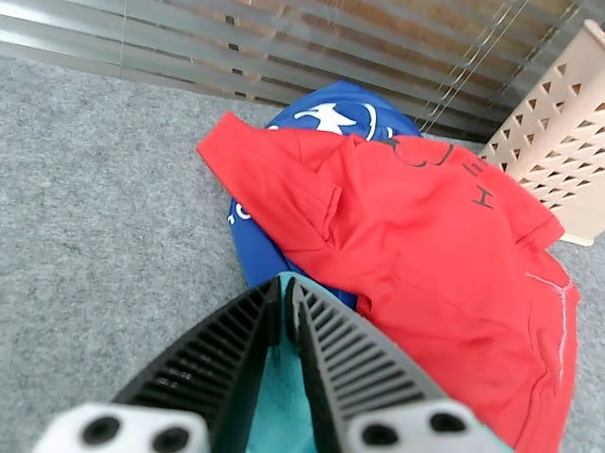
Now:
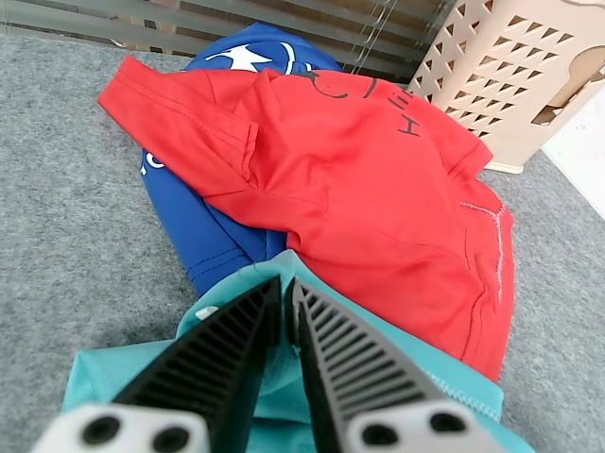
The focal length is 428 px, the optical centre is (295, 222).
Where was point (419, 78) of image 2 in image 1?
[494, 145]
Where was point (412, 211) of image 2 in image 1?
[480, 285]
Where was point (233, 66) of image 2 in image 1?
[320, 126]
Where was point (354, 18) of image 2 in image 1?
[433, 77]
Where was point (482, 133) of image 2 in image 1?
[554, 205]
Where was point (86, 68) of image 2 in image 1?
[187, 115]
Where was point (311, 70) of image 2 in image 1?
[392, 136]
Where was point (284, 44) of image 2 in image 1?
[367, 106]
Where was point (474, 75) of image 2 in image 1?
[553, 152]
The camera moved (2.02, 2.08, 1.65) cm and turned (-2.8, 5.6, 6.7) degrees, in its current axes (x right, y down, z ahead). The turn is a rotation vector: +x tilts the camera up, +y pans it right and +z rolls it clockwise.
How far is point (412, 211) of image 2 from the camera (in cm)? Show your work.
Same point in image 1: (480, 285)
Lens distortion: small
Without the rotation = (480, 285) rotated by (2.8, -5.6, -6.7) degrees = (436, 243)
Shift in y = 243 − 211 = 32 px
Pixels from centre = 243 − 222 = 21 px
Depth = (focal length × move down − pixels from centre × move ahead) ÷ shift = (428 × 2.08 − 21 × 1.65) ÷ 32 = (890.24 − 34.65) ÷ 32 = 855.59 ÷ 32 = 26.7 cm
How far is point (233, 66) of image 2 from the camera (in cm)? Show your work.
Same point in image 1: (320, 126)
Lens distortion: small
Without the rotation = (320, 126) rotated by (2.8, -5.6, -6.7) degrees = (266, 104)
Shift in y = 104 − 66 = 38 px
Pixels from centre = 104 − 222 = -118 px
Depth = (focal length × move down − pixels from centre × move ahead) ÷ shift = (428 × 2.08 − (-118) × 1.65) ÷ 38 = (890.24 − (-194.7)) ÷ 38 = 1084.94 ÷ 38 = 28.6 cm
